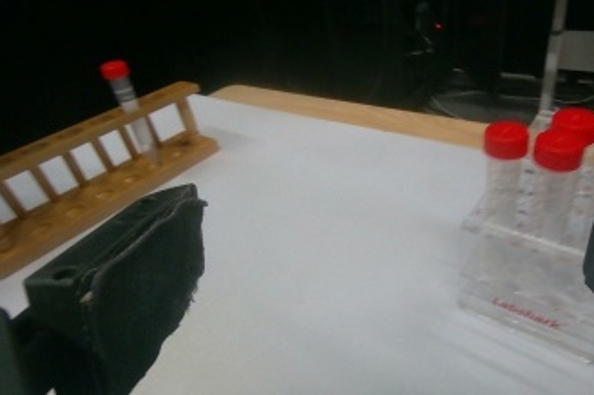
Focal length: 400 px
### For a robot that picked up the wooden rack seen at [19, 240], which way would it carry it to reach the red cap seen at [506, 134], left or right in the frame?
A) left B) right
B

### What is the depth of the red cap seen at [506, 134] relative to the wooden rack seen at [19, 240], as seen from the camera: closer or farther?
A) farther B) closer
B

### If someone dragged the red cap seen at [506, 134] to the test tube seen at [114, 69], would that drag bring the object closer to the camera or farther from it?
A) farther B) closer
A

